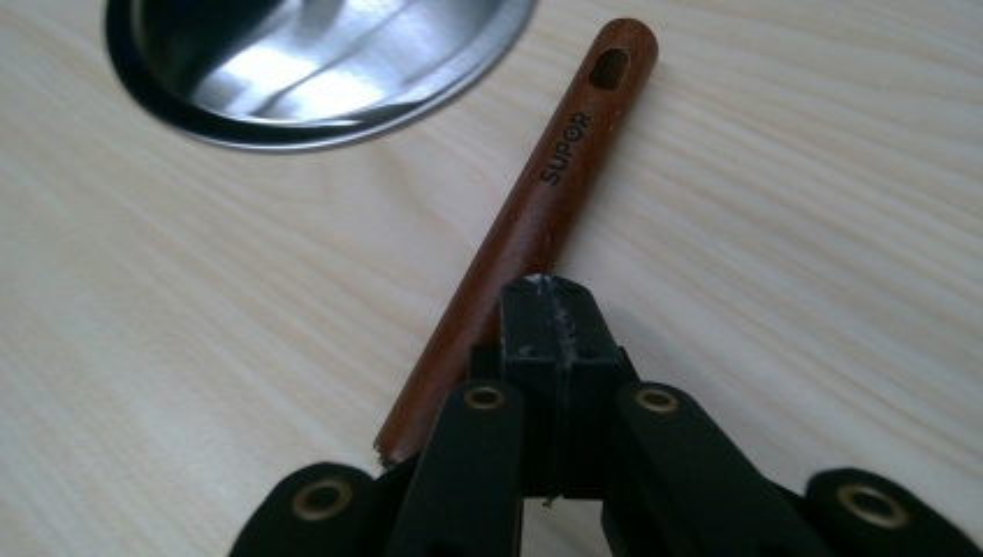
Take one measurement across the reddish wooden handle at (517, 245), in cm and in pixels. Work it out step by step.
Physical span ≈ 1.4 cm
Edge pixels: (491, 231), (554, 266)
Apparent span = √((554 - 491)² + (266 - 231)²) = 72 px
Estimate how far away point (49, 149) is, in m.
0.154
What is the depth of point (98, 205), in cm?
14.5
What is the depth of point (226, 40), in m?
0.162
